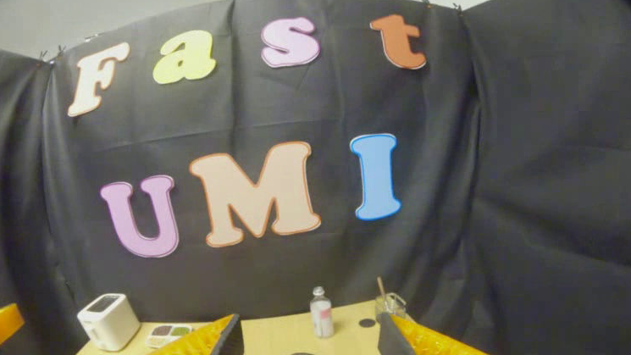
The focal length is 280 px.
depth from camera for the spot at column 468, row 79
86.0 cm
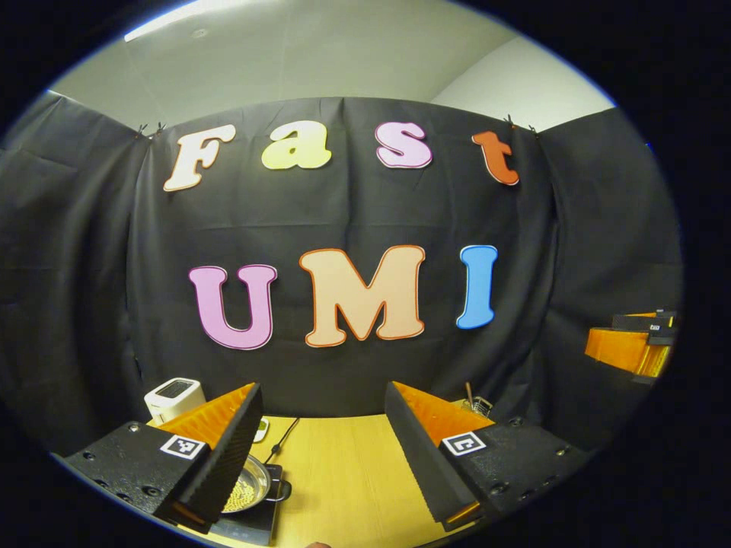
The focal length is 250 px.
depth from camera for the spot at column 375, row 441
55.4 cm
